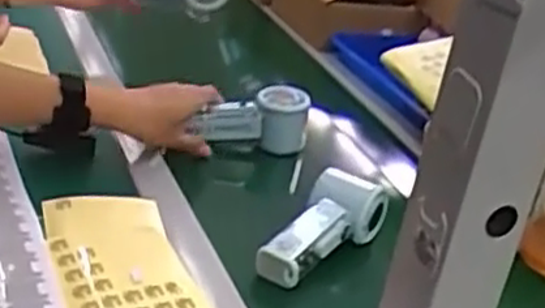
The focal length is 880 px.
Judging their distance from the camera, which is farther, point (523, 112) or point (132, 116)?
point (132, 116)

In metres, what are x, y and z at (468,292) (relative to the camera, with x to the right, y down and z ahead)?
(0.087, 0.062, 0.395)

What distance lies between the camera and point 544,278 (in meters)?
0.852

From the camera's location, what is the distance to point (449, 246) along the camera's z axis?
378mm

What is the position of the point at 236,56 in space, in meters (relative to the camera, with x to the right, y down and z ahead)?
(-0.070, -0.189, 1.727)

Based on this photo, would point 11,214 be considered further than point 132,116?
No

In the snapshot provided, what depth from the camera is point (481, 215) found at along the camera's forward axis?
37.5 cm

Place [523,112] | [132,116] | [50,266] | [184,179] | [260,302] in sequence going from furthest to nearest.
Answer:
1. [184,179]
2. [132,116]
3. [260,302]
4. [50,266]
5. [523,112]

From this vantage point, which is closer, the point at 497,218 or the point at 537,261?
the point at 497,218

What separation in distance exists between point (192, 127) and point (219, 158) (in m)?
0.066

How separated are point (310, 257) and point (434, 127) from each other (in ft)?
1.386

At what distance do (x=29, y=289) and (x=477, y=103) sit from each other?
1.429 feet

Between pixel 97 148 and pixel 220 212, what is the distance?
23.0cm

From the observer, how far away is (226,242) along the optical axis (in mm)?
1123

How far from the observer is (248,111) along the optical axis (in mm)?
976

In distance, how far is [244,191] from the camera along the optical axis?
1.064 meters

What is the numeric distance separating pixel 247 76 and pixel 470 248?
1.343 meters

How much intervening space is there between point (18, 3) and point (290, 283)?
67.8 centimetres

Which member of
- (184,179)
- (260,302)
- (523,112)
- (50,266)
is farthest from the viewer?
(184,179)

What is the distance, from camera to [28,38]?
1.149 metres

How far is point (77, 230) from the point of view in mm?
791

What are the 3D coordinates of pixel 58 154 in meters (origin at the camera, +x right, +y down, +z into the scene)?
(-0.221, 0.001, 0.903)

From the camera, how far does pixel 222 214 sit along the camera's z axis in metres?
1.086
